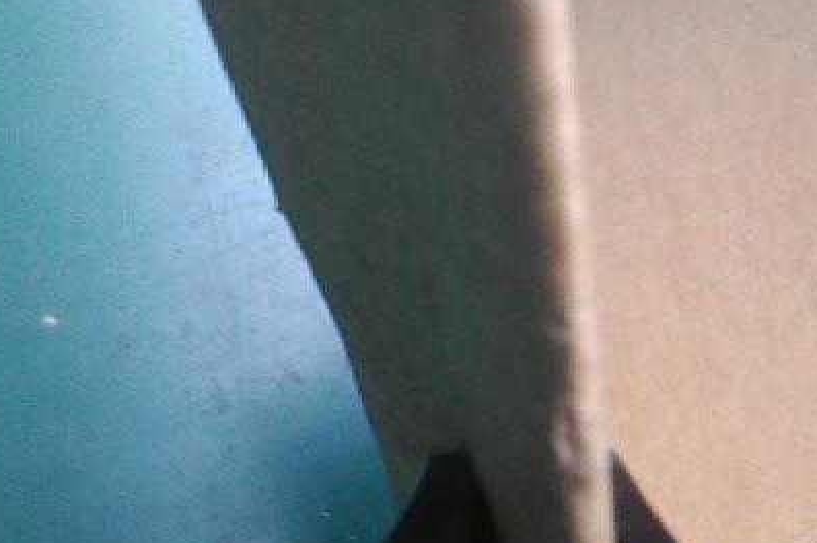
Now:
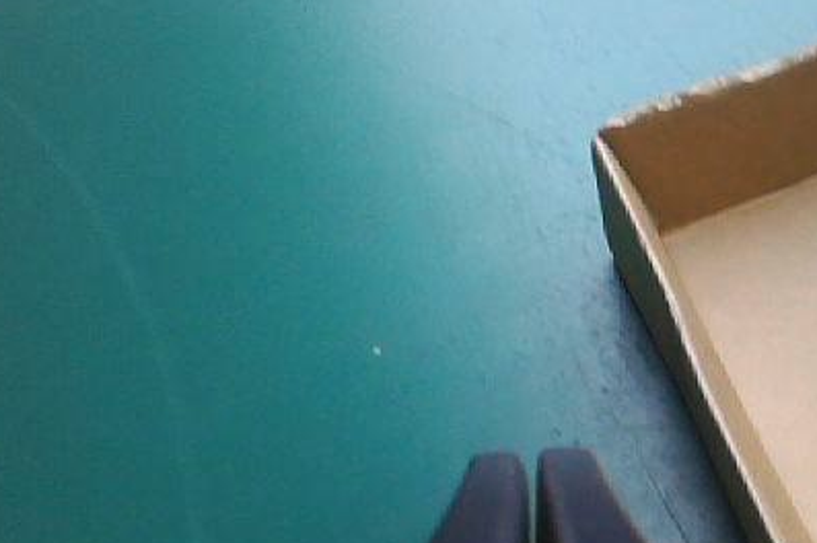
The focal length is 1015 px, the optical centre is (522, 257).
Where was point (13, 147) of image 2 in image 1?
out of view
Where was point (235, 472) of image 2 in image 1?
out of view
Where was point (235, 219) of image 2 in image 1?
out of view
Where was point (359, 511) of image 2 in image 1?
out of view
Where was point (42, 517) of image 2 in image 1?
out of view
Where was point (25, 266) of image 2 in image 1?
out of view
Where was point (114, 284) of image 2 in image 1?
out of view
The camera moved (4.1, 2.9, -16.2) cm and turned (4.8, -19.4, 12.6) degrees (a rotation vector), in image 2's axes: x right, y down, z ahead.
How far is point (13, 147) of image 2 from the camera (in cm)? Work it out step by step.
Match in image 1: out of view, so can't triangulate
Depth by eye: about 57.0 cm
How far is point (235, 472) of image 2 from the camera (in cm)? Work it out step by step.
Match in image 1: out of view, so can't triangulate
Depth by eye: about 46.7 cm
